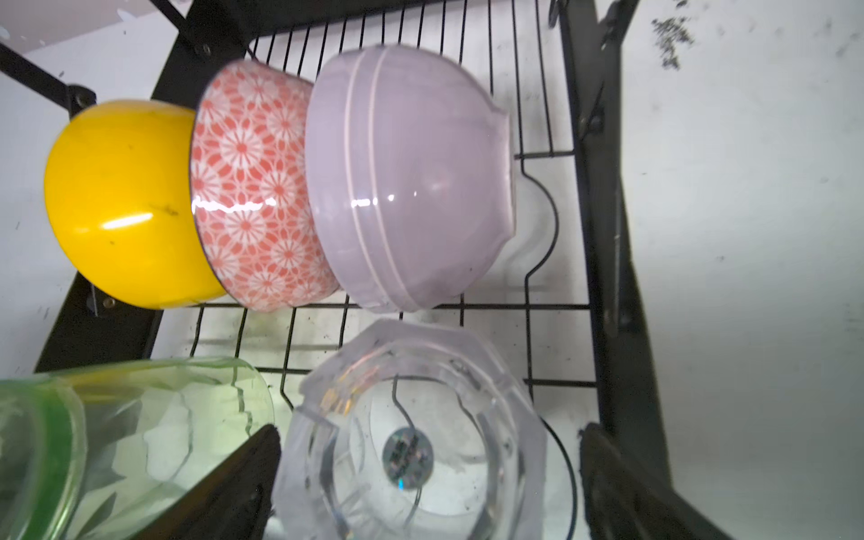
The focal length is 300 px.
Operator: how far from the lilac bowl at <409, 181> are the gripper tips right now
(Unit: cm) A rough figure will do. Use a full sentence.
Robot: Measured from the fingertips, the lilac bowl at <409, 181> is 8 centimeters away.
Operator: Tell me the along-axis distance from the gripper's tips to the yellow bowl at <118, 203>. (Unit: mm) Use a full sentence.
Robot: The along-axis distance from the fingertips to the yellow bowl at <118, 203> works out to 69 millimeters.
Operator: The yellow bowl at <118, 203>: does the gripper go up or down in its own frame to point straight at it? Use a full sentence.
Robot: In the gripper's own frame, pointing straight at the yellow bowl at <118, 203> requires the gripper to move up.
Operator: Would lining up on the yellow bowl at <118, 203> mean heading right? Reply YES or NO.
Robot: NO.
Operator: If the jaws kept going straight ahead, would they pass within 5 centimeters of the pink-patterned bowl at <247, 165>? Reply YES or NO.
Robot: NO.
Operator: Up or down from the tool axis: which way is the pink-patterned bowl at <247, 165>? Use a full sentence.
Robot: To aim directly at the pink-patterned bowl at <247, 165>, the end effector must shift, in its own frame, up.
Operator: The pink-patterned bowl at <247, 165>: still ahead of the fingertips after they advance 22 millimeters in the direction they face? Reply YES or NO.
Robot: YES.
